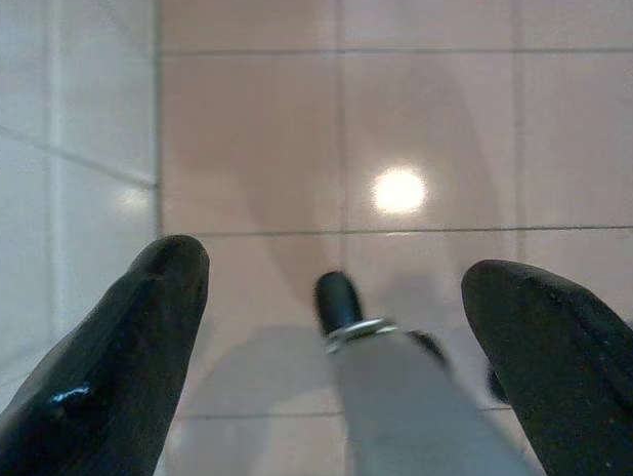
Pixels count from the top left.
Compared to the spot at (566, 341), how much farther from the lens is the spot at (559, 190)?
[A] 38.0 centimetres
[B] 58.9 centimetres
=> [B] 58.9 centimetres
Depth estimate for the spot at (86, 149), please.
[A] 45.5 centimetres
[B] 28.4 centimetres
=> [A] 45.5 centimetres
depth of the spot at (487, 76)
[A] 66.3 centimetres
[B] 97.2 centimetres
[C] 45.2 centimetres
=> [A] 66.3 centimetres
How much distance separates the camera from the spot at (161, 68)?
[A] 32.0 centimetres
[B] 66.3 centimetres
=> [B] 66.3 centimetres
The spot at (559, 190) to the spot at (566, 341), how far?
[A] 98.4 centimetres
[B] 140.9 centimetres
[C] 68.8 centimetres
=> [C] 68.8 centimetres
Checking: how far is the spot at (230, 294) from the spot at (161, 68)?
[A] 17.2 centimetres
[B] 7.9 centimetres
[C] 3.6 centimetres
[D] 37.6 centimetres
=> [D] 37.6 centimetres
